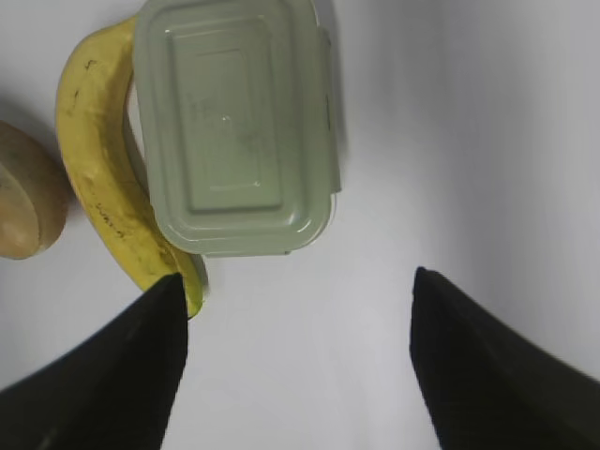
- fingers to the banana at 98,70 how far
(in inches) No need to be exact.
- 9in
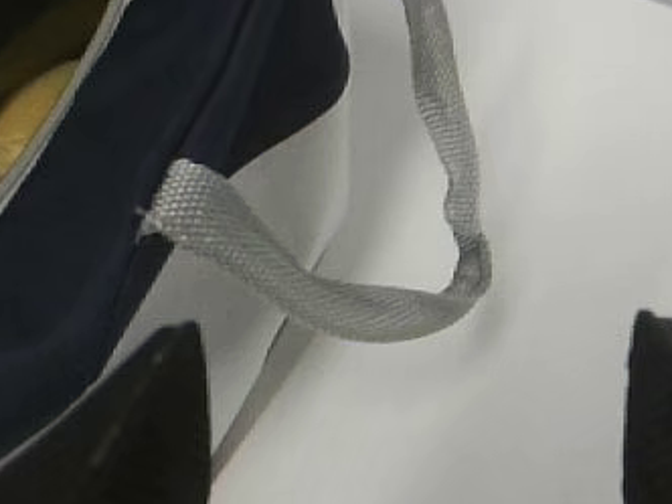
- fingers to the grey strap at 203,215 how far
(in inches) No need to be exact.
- 5in
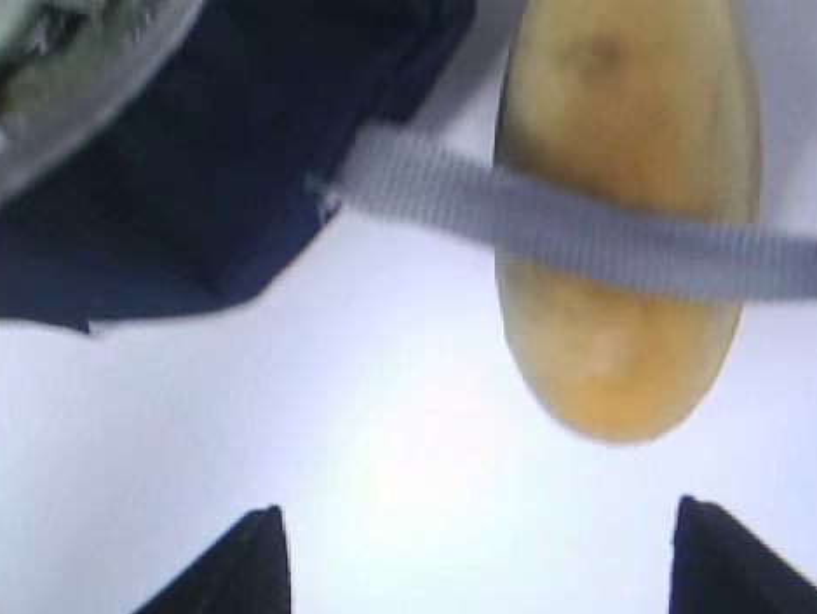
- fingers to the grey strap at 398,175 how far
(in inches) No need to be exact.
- 3in
